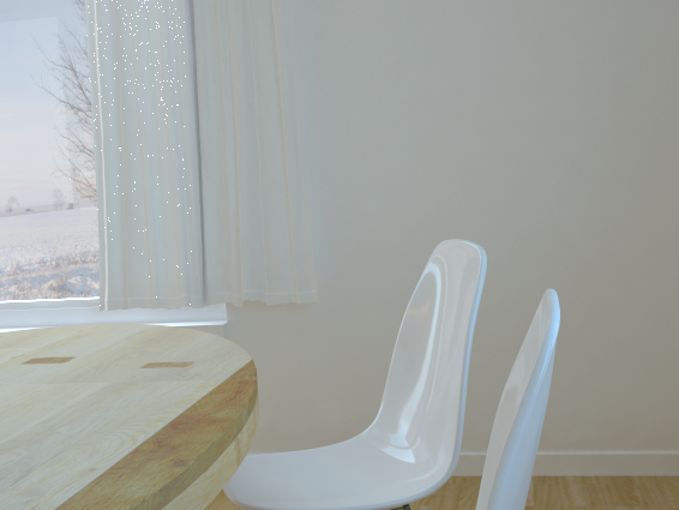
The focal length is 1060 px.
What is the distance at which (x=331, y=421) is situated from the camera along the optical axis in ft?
12.0

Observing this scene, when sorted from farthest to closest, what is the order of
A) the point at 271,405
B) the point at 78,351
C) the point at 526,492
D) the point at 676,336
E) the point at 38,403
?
the point at 271,405 → the point at 676,336 → the point at 78,351 → the point at 38,403 → the point at 526,492

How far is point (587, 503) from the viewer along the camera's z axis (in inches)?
128

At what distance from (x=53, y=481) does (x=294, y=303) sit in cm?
239

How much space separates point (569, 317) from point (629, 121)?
0.65 metres

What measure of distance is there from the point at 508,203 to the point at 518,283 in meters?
0.26

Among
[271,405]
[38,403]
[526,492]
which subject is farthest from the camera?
[271,405]

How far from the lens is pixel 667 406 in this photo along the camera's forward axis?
3459mm

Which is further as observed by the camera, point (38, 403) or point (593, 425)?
point (593, 425)

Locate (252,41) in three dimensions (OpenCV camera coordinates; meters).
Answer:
(-0.29, -0.71, 3.51)

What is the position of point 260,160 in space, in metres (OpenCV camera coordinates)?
(-0.26, -0.32, 3.54)

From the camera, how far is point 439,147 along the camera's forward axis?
3502 mm

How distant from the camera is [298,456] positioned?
2.19m

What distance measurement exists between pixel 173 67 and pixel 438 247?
1.67 m

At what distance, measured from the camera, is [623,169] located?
342 cm

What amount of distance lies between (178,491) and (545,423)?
2.52m

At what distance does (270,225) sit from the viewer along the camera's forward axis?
354cm

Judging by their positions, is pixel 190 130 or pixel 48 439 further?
pixel 190 130

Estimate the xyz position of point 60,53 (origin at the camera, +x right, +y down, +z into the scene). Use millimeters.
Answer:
(-1007, -727, 3785)

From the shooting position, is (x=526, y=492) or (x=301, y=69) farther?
(x=301, y=69)

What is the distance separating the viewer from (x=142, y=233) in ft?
11.8

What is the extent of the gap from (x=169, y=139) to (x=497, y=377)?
1.34m

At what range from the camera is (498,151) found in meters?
3.47
